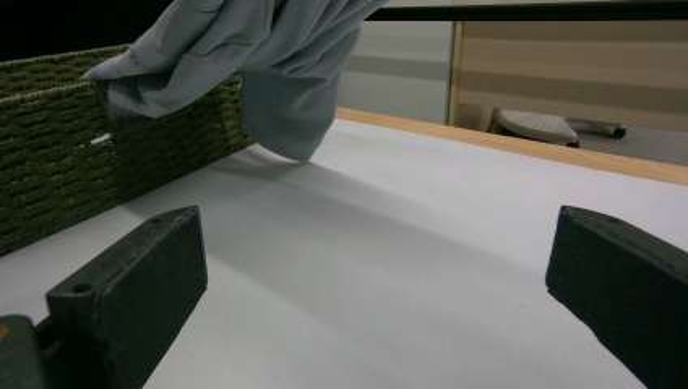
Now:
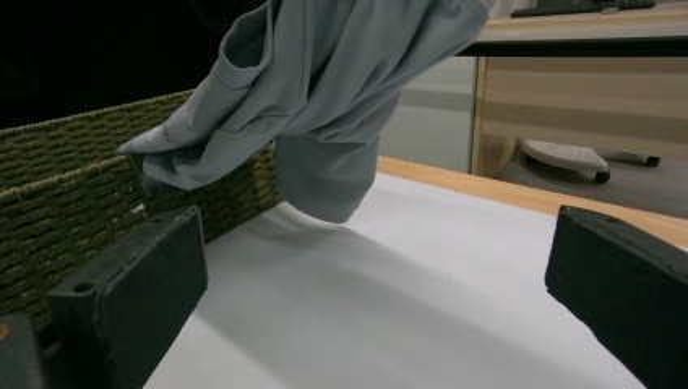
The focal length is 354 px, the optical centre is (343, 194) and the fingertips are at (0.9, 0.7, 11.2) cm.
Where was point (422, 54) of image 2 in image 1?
out of view
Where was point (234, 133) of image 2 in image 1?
[201, 57]
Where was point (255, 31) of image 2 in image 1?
out of view
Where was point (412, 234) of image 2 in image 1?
[372, 166]
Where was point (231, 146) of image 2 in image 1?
[198, 71]
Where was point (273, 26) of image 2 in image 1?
out of view
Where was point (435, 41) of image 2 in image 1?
out of view
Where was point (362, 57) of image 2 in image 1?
out of view
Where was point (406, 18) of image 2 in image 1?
out of view
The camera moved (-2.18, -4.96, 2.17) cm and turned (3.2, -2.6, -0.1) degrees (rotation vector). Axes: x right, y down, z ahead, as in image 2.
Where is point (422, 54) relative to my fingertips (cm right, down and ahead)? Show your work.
Same point in image 1: out of view, so can't triangulate
Depth ≈ 19.9 cm
Right of the camera = (x − centre x) × depth ÷ focal length = (422 − 343) × 19.9 ÷ 354 = 4.4 cm
Down from the camera = (y − centre y) × depth ÷ focal length = (54 − 194) × 19.9 ÷ 354 = -7.9 cm
Offset = (right, down, depth) − fingertips = (4.4, -7.9, 19.9) − (0.9, 0.7, 11.2) = (3.5, -8.6, 8.7) cm
If I closed now, would that point be between the fingertips? no
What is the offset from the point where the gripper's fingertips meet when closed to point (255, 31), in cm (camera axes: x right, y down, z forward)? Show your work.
Same point in image 1: out of view, so can't triangulate
Depth ≈ 19.8 cm
Right of the camera = (x − centre x) × depth ÷ focal length = (255 − 343) × 19.8 ÷ 354 = -4.9 cm
Down from the camera = (y − centre y) × depth ÷ focal length = (31 − 194) × 19.8 ÷ 354 = -9.1 cm
Offset = (right, down, depth) − fingertips = (-4.9, -9.1, 19.8) − (0.9, 0.7, 11.2) = (-5.8, -9.8, 8.6) cm
If I closed now, would that point be between the fingertips? no
